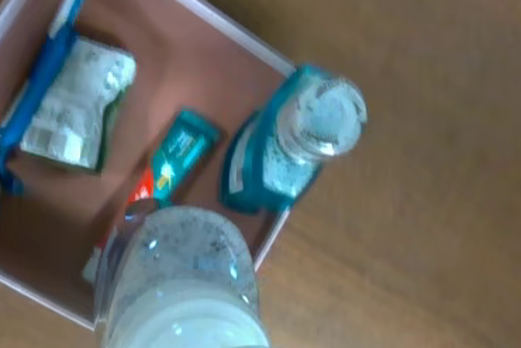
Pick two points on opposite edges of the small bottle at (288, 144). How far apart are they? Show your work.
Actual size: about 4.6 cm
Opposite edges: (257, 113), (317, 173)
Size in the image = sqrt((317 - 257)^2 + (173 - 113)^2) = 85 px
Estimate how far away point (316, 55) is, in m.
0.37
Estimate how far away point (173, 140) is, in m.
0.34
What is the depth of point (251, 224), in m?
0.31
